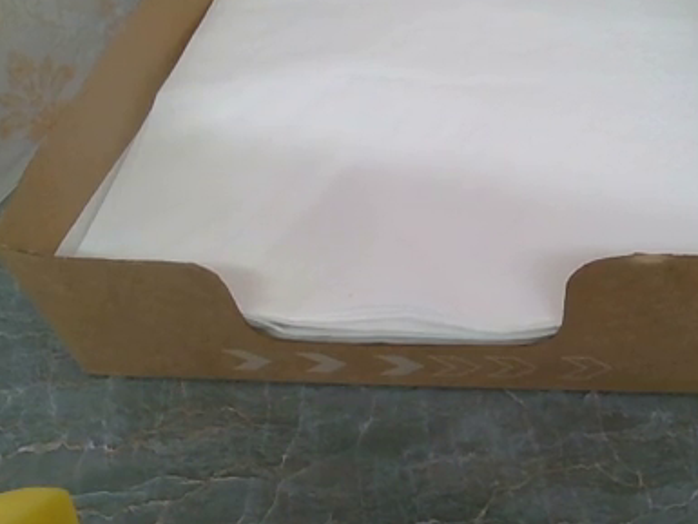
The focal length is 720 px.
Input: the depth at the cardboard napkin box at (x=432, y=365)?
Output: About 188 millimeters.
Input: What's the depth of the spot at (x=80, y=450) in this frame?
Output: The spot at (x=80, y=450) sits about 210 millimeters away.
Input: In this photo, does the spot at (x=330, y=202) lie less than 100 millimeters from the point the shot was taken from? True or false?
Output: false
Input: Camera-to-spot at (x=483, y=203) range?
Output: Approximately 196 millimeters.
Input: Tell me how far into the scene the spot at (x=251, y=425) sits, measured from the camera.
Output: 205 millimeters or so.
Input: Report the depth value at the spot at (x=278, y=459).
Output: It's about 197 millimeters away.
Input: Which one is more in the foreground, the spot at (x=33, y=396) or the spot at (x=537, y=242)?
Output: Should be the spot at (x=537, y=242).
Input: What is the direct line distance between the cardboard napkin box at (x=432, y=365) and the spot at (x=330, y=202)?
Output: The distance is about 57 millimeters.
